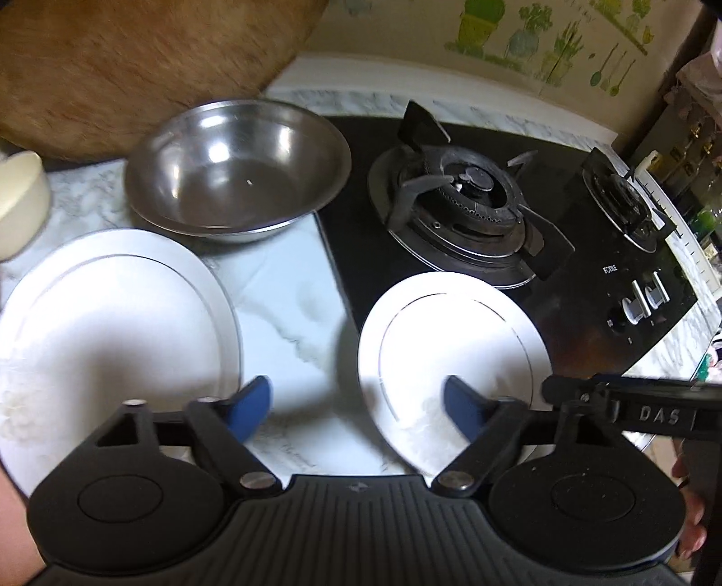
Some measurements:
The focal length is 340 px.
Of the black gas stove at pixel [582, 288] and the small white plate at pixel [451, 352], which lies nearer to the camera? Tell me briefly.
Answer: Looks like the small white plate.
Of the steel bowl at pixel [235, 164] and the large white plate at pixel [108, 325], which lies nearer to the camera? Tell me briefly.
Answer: Looks like the large white plate.
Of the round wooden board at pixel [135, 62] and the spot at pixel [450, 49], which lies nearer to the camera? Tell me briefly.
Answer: Looks like the round wooden board at pixel [135, 62].
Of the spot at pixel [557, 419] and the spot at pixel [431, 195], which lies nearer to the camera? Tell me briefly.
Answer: Looks like the spot at pixel [557, 419].
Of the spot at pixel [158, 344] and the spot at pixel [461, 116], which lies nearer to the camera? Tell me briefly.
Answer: Looks like the spot at pixel [158, 344].
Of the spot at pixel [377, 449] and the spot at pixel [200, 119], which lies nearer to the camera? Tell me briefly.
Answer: Looks like the spot at pixel [377, 449].
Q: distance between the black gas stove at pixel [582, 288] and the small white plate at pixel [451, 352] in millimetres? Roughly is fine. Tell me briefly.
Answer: It's about 213 mm.
